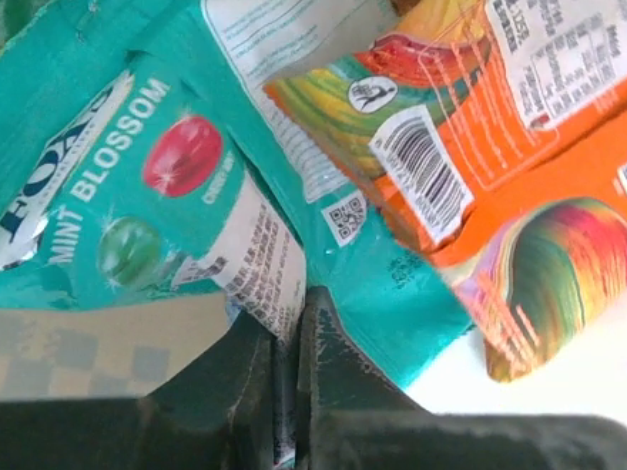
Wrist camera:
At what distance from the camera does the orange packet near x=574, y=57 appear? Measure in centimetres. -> 13.3 centimetres
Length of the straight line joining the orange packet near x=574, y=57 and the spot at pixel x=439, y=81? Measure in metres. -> 0.037 metres
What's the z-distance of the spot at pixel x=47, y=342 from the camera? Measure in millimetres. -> 203 millimetres
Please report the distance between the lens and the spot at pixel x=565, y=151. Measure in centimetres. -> 14.8 centimetres
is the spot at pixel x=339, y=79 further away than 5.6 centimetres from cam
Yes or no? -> yes
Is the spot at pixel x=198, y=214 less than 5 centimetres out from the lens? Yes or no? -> no
